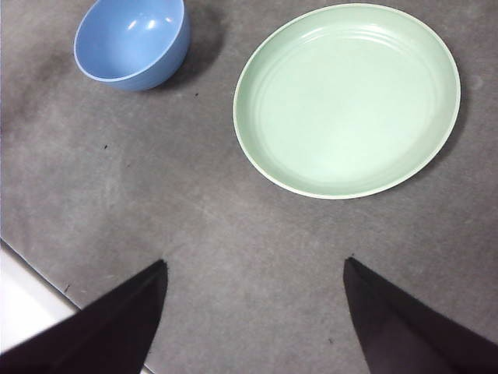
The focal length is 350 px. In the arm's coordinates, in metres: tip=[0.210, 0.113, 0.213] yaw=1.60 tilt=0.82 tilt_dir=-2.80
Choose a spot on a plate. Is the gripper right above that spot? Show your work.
Plate: at (346, 97)
Spot straight below the gripper: (326, 307)
Gap right in the image ≈ 0.034 m
Gap up in the image ≈ 0.192 m
Image right, in the arm's axes = (cos(yaw), sin(yaw)) = (cos(1.60), sin(1.60)) = (-0.029, 1.000)
Image up, in the arm's axes = (-sin(yaw), cos(yaw)) = (-1.000, -0.029)
Move = gap right * image right + gap up * image up = 0.034 * (-0.029, 1.000) + 0.192 * (-1.000, -0.029) = (-0.193, 0.028) m
New position = tip + move = (0.210, 0.113) + (-0.193, 0.028) = (0.017, 0.141) m
Distance to move = sqrt((-0.193)^2 + 0.028^2) = 0.195 m
Lined up (within 0.02 m)? 0.195 >= 0.02, so no
